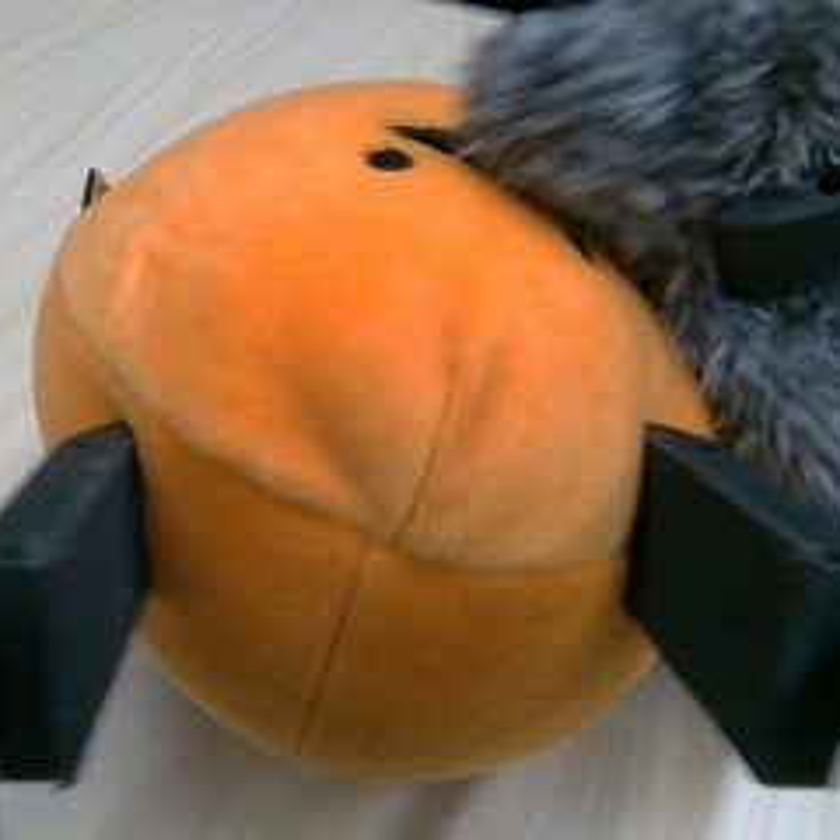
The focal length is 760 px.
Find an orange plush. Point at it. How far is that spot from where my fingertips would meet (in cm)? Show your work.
Where the fingertips would meet: pixel (379, 470), depth ≈ 11.4 cm
Orange plush: pixel (379, 369), depth ≈ 7.7 cm
Ahead = object depth − fingertip depth = 7.7 − 11.4 = -3.7 cm
Right of the fingertips ≈ -0.3 cm
Down from the fingertips ≈ -1.3 cm
Total distance = √(ahead² + right² + down²) = √((-3.7)² + (-0.3)² + (-1.3)²) = 3.9 cm
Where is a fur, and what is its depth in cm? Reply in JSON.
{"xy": [656, 106], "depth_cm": 9.0}
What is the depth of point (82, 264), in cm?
9.5
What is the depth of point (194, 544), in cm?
8.1
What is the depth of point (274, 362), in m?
0.08
